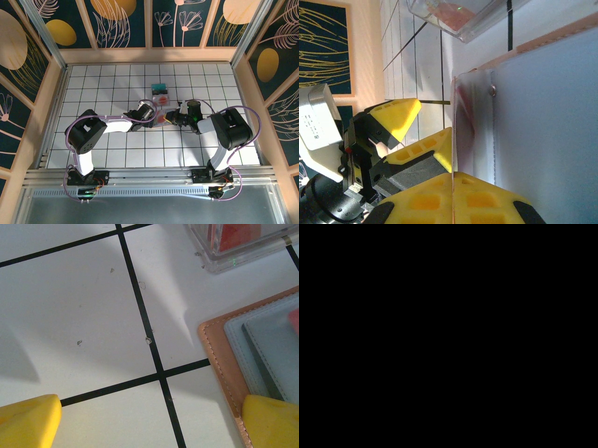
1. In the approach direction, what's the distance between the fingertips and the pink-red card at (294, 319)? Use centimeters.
2.2 cm
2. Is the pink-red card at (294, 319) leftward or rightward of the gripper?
right
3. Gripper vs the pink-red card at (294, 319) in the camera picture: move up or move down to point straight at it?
up
